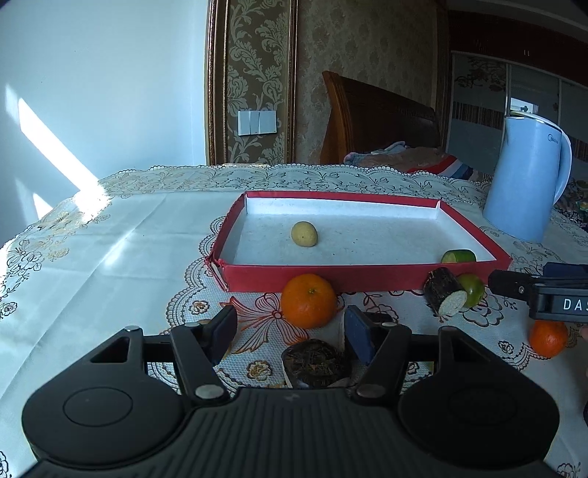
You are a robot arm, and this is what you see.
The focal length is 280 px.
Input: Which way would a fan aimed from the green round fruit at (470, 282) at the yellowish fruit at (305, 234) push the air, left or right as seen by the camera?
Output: Left.
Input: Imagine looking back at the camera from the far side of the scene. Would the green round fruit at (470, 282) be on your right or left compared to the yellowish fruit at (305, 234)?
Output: Left.
